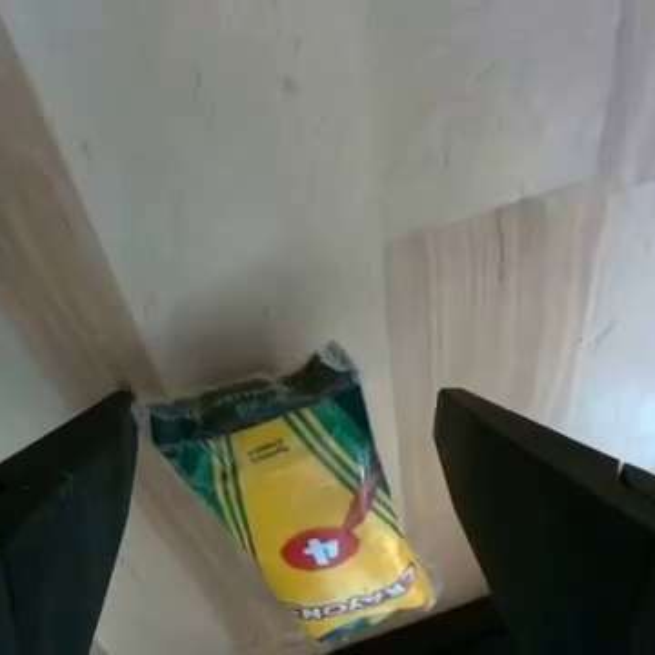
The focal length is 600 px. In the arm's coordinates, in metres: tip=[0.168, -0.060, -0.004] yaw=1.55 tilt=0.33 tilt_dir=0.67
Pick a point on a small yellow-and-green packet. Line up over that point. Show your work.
Small yellow-and-green packet: at (302, 501)
Where the gripper would land: (302, 423)
Offset right in the picture ≈ -0.003 m
Offset up in the picture ≈ -0.007 m
Picture right, in the arm's axes = (cos(yaw), sin(yaw)) = (cos(1.55), sin(1.55)) = (0.021, 1.000)
Picture up, in the arm's axes = (-sin(yaw), cos(yaw)) = (-1.000, 0.021)
Move = offset right × picture right + offset up × picture up = -0.003 × (0.021, 1.000) + (-0.007) × (-1.000, 0.021) = (0.007, -0.003) m
New position = tip + move = (0.168, -0.060) + (0.007, -0.003) = (0.175, -0.063) m
Length of the move = √(0.007² + (-0.003)²) = 0.008 m
Lined up already (within 0.02 m)? 0.008 < 0.02, so yes
